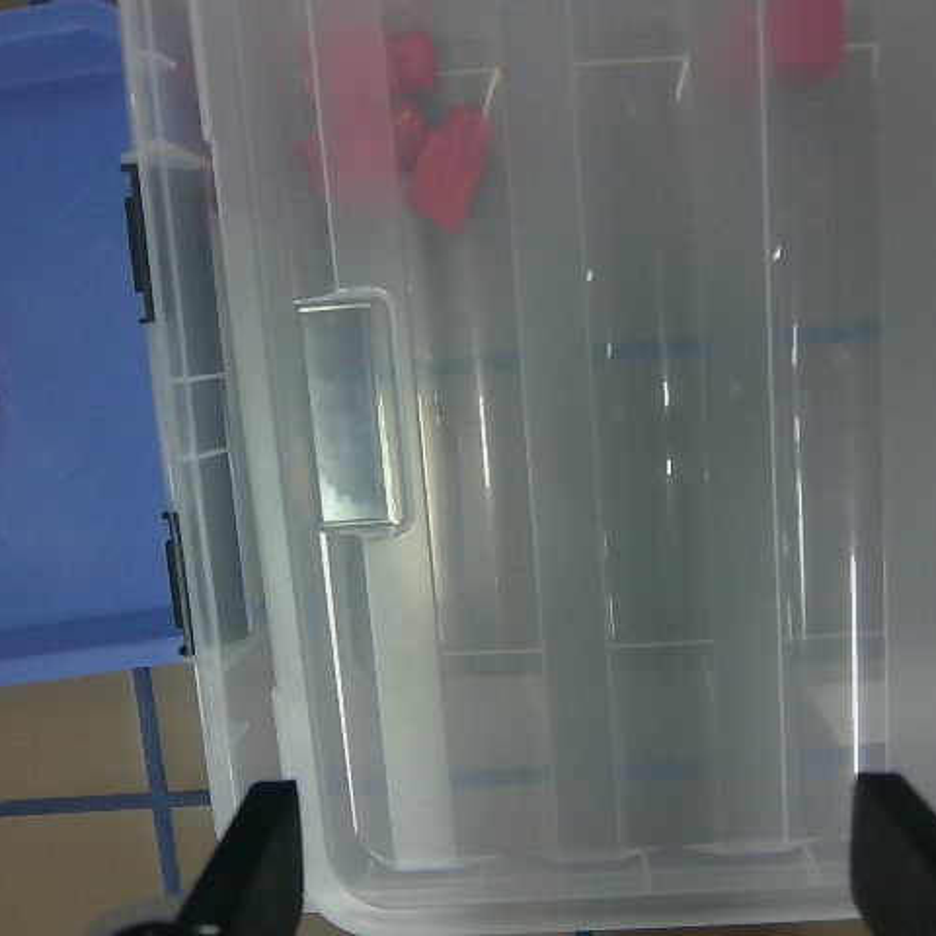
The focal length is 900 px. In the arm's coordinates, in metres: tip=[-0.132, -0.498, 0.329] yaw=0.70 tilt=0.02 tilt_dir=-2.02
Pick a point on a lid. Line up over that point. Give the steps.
Lid: pixel (16, 531)
Going straight down, the gripper lands at: (537, 505)
Gap right in the image: about -0.287 m
Gap up in the image: about -0.010 m
Image right, in the arm's axes = (cos(yaw), sin(yaw)) = (cos(0.70), sin(0.70)) = (0.765, 0.644)
Image up, in the arm's axes = (-sin(yaw), cos(yaw)) = (-0.644, 0.765)
Move = gap right * image right + gap up * image up = -0.287 * (0.765, 0.644) + (-0.010) * (-0.644, 0.765) = (-0.213, -0.192) m
Goal = tip + move = (-0.132, -0.498) + (-0.213, -0.192) = (-0.345, -0.690) m
Length of the move = sqrt((-0.213)^2 + (-0.192)^2) = 0.287 m
Lined up before the move (within 0.02 m)? 0.287 >= 0.02, so no
